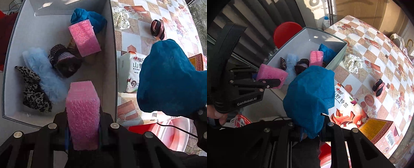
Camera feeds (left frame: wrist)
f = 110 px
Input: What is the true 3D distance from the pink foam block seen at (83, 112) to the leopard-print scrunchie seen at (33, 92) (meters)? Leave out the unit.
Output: 0.176
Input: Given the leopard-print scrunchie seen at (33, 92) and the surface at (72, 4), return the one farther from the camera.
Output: surface at (72, 4)
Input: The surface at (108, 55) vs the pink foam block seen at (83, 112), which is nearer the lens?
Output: pink foam block seen at (83, 112)
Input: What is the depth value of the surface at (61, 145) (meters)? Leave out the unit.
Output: 0.065
